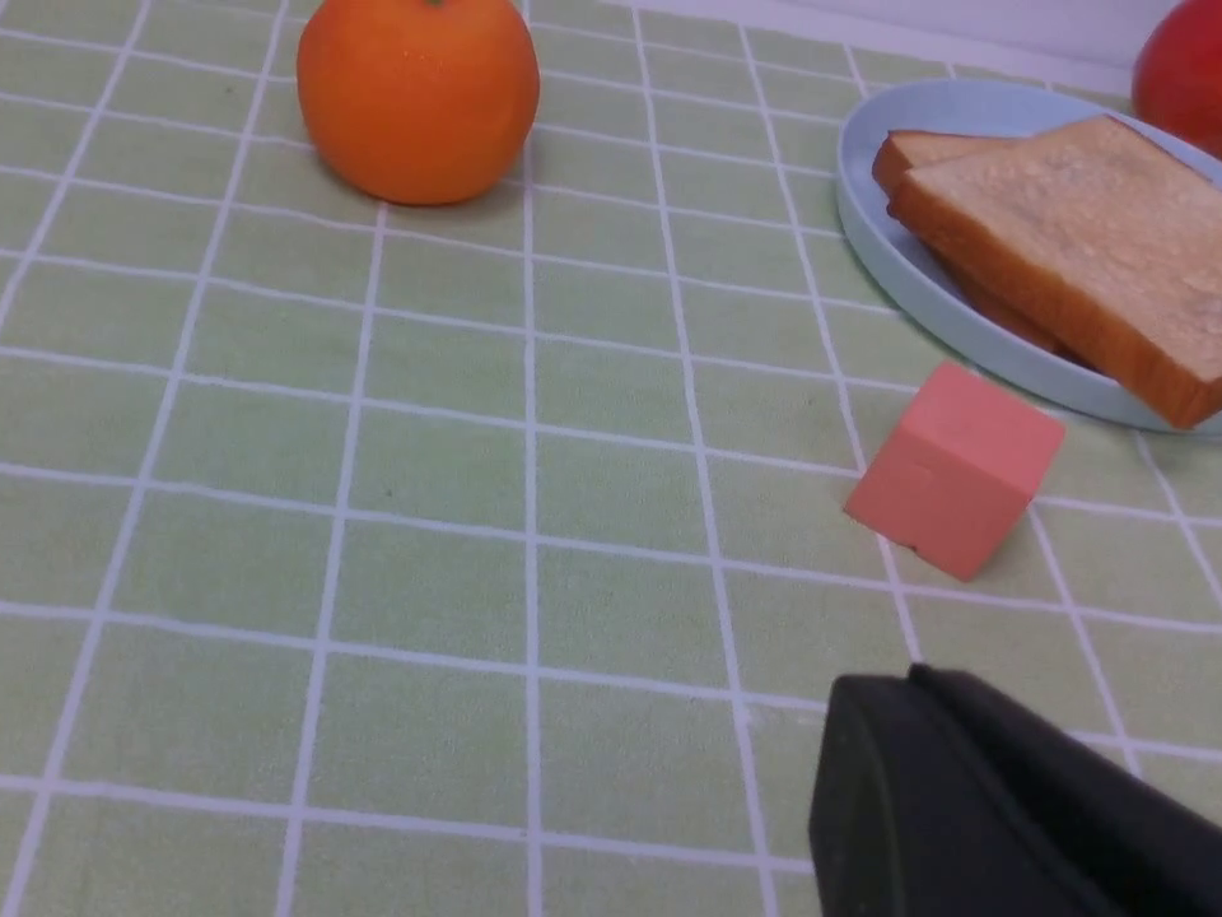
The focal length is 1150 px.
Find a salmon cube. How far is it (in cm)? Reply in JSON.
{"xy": [955, 469], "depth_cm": 28.3}
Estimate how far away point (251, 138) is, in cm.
38.0
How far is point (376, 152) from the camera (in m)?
0.348
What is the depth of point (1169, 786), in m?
0.266
